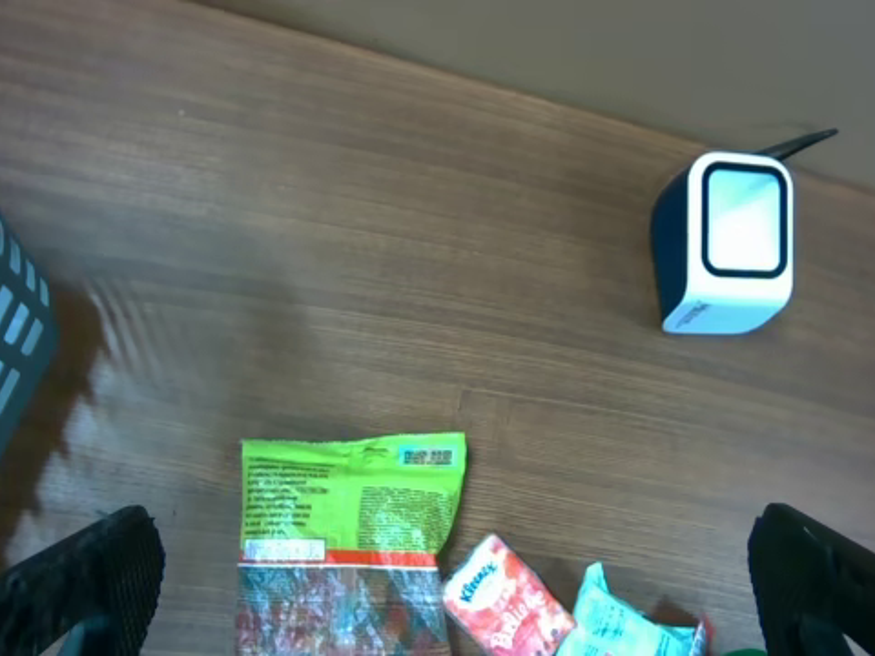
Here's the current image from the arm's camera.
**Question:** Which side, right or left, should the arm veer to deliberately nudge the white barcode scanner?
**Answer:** right

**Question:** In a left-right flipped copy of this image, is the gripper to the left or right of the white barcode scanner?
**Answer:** right

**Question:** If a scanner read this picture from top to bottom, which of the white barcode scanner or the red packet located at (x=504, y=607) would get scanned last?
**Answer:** the red packet

